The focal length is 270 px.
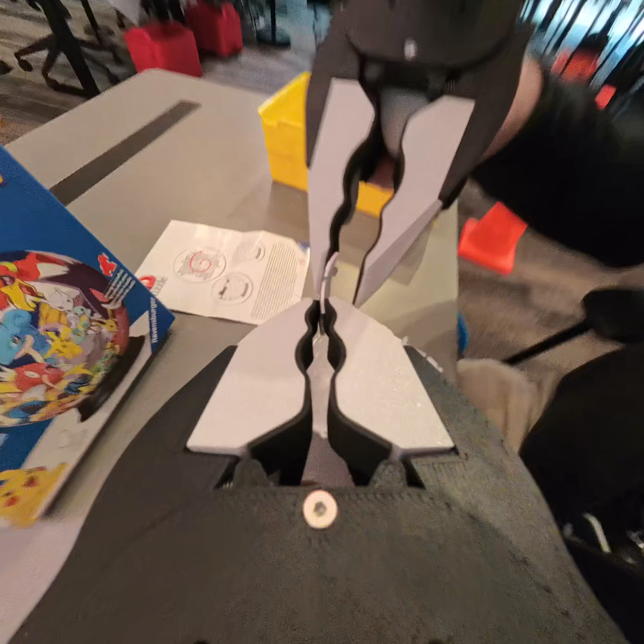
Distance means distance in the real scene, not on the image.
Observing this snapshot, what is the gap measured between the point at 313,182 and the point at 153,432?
0.128m

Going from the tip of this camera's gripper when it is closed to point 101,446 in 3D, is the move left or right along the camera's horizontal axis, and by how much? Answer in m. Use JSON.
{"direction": "left", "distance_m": 0.194}

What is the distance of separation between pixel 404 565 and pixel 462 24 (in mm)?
180

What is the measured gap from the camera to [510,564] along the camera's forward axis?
4.3cm

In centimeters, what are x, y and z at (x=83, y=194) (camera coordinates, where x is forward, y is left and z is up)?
(40.3, 35.5, 19.0)

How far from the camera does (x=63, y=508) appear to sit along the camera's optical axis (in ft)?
0.696

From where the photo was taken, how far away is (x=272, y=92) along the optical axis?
224.6 centimetres

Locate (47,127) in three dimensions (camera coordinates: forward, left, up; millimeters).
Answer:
(484, 492, 348)

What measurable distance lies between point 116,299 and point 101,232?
0.208 metres

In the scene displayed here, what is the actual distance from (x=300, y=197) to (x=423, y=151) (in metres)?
0.367

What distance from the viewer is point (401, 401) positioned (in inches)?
2.91

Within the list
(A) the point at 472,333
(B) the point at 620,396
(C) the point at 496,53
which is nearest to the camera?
(C) the point at 496,53

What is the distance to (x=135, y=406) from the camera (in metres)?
0.258

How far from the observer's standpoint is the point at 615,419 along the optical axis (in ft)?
0.686

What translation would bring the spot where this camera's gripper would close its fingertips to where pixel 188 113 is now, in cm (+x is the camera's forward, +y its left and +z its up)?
(42.1, 27.8, 42.5)

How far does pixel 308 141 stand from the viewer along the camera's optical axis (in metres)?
0.137

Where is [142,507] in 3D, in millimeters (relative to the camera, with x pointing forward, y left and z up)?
(53, 35, -36)

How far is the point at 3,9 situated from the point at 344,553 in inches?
194.29

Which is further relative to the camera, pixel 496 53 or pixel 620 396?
pixel 620 396

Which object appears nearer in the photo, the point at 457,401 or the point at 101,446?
the point at 457,401

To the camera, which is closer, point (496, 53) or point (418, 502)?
point (418, 502)

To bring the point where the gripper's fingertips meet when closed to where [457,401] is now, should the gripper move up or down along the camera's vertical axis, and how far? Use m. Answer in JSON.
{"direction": "down", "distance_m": 0.032}

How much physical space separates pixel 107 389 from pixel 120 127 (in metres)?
0.542

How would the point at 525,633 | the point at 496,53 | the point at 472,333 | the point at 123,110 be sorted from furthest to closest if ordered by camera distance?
the point at 472,333
the point at 123,110
the point at 496,53
the point at 525,633

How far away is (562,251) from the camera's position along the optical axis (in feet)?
5.257

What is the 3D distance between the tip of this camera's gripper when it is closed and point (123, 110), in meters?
0.697

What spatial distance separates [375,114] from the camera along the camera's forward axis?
0.127 m
